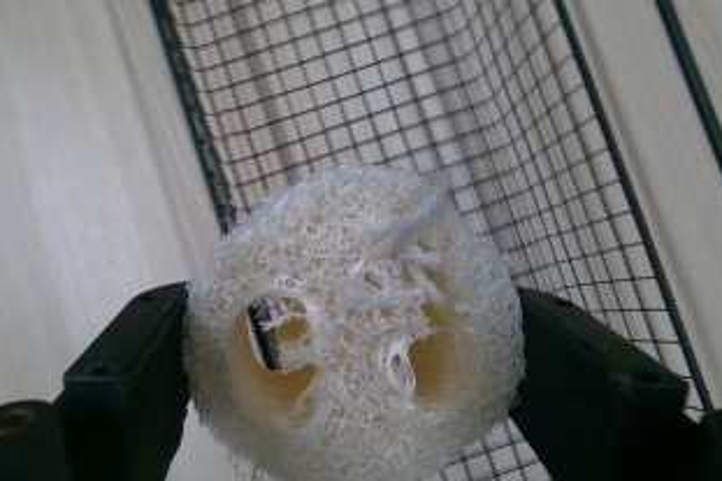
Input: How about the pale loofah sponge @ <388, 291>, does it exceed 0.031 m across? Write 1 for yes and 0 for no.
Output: 1
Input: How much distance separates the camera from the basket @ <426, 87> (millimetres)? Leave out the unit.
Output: 264
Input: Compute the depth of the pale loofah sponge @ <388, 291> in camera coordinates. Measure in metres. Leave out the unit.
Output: 0.081
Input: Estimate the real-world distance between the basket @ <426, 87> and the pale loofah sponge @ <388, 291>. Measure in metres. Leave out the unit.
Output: 0.216
